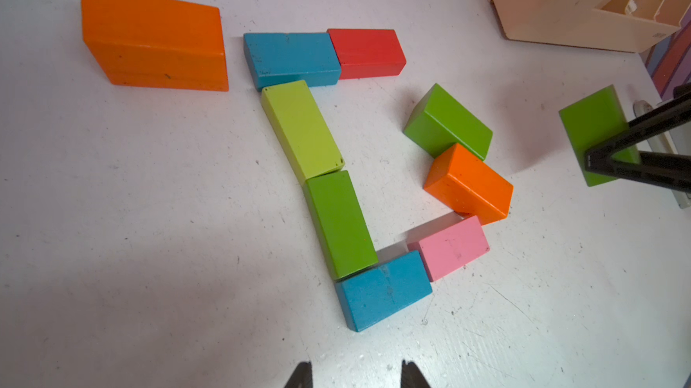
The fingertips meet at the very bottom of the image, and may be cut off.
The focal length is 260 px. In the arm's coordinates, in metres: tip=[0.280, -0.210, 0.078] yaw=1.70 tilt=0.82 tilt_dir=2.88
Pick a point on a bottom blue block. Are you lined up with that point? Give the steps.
Bottom blue block: pixel (385, 288)
Where the gripper would land if lowered vertically: (312, 350)
Gap right in the picture ≈ 0.042 m
Gap up in the picture ≈ 0.034 m
Picture right, in the arm's axes = (cos(yaw), sin(yaw)) = (cos(1.70), sin(1.70)) = (-0.129, 0.992)
Picture up, in the arm's axes = (-sin(yaw), cos(yaw)) = (-0.992, -0.129)
Move = gap right · picture right + gap up · picture up = 0.042 · (-0.129, 0.992) + 0.034 · (-0.992, -0.129) = (-0.039, 0.037) m
New position = tip + move = (0.280, -0.210) + (-0.039, 0.037) = (0.241, -0.173) m
Length of the move = √((-0.039)² + 0.037²) = 0.054 m
Lined up (within 0.02 m)? 0.054 ≥ 0.02, so no
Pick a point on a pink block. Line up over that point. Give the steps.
Pink block: pixel (459, 245)
Where the gripper would land if lowered vertically: (312, 350)
Gap right in the picture ≈ 0.102 m
Gap up in the picture ≈ 0.064 m
Picture right, in the arm's axes = (cos(yaw), sin(yaw)) = (cos(1.70), sin(1.70)) = (-0.129, 0.992)
Picture up, in the arm's axes = (-sin(yaw), cos(yaw)) = (-0.992, -0.129)
Move = gap right · picture right + gap up · picture up = 0.102 · (-0.129, 0.992) + 0.064 · (-0.992, -0.129) = (-0.077, 0.093) m
New position = tip + move = (0.280, -0.210) + (-0.077, 0.093) = (0.203, -0.117) m
Length of the move = √((-0.077)² + 0.093²) = 0.121 m
Lined up already (within 0.02 m)? 0.121 ≥ 0.02, so no
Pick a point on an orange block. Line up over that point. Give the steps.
Orange block: pixel (153, 41)
Where the gripper would land if lowered vertically: (312, 350)
Gap right in the picture ≈ -0.093 m
Gap up in the picture ≈ 0.141 m
Picture right, in the arm's axes = (cos(yaw), sin(yaw)) = (cos(1.70), sin(1.70)) = (-0.129, 0.992)
Picture up, in the arm's axes = (-sin(yaw), cos(yaw)) = (-0.992, -0.129)
Move = gap right · picture right + gap up · picture up = -0.093 · (-0.129, 0.992) + 0.141 · (-0.992, -0.129) = (-0.128, -0.110) m
New position = tip + move = (0.280, -0.210) + (-0.128, -0.110) = (0.152, -0.320) m
Length of the move = √((-0.128)² + (-0.110)²) = 0.169 m
Lined up already (within 0.02 m)? 0.169 ≥ 0.02, so no
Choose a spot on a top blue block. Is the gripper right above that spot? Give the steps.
Top blue block: pixel (296, 56)
Where the gripper would land if lowered vertically: (312, 350)
Gap right in the picture ≈ -0.023 m
Gap up in the picture ≈ 0.174 m
Picture right, in the arm's axes = (cos(yaw), sin(yaw)) = (cos(1.70), sin(1.70)) = (-0.129, 0.992)
Picture up, in the arm's axes = (-sin(yaw), cos(yaw)) = (-0.992, -0.129)
Move = gap right · picture right + gap up · picture up = -0.023 · (-0.129, 0.992) + 0.174 · (-0.992, -0.129) = (-0.170, -0.045) m
New position = tip + move = (0.280, -0.210) + (-0.170, -0.045) = (0.110, -0.255) m
Length of the move = √((-0.170)² + (-0.045)²) = 0.176 m
Lined up (within 0.02 m)? 0.176 ≥ 0.02, so no
